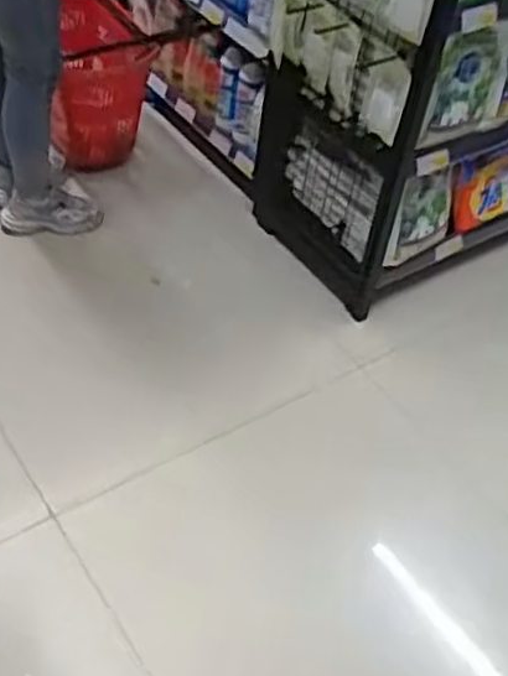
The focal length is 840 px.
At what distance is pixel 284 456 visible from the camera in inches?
76.18

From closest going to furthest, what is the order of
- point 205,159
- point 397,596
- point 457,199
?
point 397,596 → point 457,199 → point 205,159

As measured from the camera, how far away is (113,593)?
1.759m

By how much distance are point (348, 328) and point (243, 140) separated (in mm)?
642

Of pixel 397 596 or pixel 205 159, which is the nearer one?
pixel 397 596

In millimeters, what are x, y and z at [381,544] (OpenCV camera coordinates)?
(280, 462, 1862)

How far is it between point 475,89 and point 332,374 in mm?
759

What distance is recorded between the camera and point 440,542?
1.854 metres

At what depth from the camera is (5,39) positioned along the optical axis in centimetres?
188.3

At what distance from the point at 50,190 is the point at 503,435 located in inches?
51.84

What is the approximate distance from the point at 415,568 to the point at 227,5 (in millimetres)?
1483

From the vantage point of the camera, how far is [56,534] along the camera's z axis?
165.7 centimetres

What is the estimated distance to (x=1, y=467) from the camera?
66.46 inches

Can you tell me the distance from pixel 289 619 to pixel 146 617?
0.304 m

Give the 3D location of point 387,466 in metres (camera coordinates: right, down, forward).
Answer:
(0.309, 0.303, 1.968)

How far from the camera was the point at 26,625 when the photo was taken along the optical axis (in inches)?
62.94

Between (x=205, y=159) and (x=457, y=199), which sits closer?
(x=457, y=199)

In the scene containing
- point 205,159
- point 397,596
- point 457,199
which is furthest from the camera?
point 205,159

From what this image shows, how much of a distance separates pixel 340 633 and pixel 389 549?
0.215 meters

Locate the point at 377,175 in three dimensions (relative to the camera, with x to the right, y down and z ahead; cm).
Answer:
(28.0, -37.1, 195.5)

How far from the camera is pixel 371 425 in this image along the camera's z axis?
2030mm

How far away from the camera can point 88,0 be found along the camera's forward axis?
2572mm
